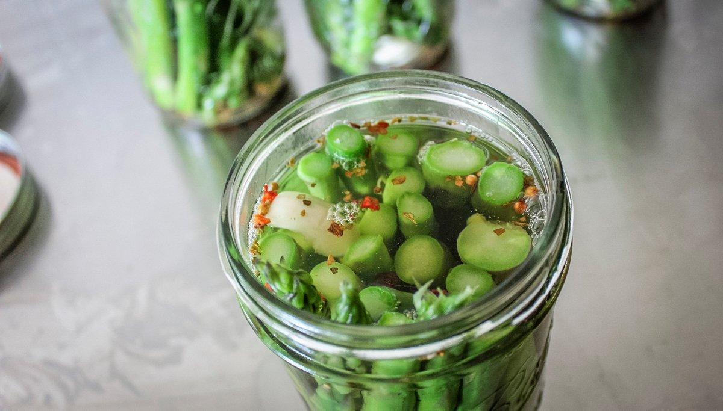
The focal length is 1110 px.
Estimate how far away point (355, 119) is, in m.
0.319
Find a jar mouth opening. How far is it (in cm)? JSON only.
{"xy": [409, 333], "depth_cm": 24.7}
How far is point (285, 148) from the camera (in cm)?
31.4
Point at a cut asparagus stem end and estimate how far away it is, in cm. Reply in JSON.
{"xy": [493, 245], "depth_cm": 27.9}
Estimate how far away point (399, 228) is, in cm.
29.1
